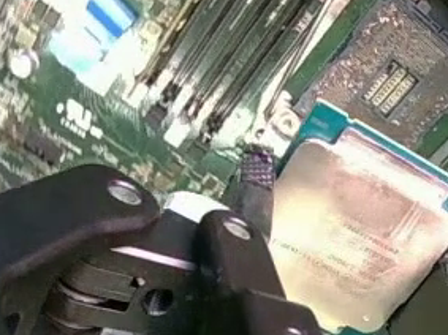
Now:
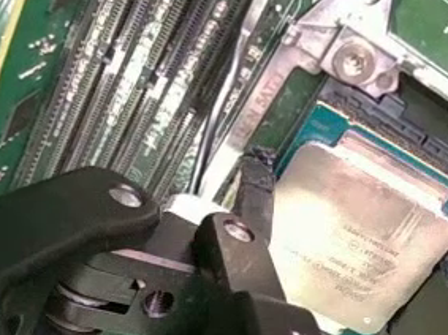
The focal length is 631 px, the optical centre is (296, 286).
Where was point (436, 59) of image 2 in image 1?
out of view
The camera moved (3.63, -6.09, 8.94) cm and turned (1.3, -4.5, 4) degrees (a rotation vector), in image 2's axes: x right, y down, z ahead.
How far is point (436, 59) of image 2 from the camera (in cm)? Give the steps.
Match in image 1: out of view, so can't triangulate
Depth ≈ 13.3 cm
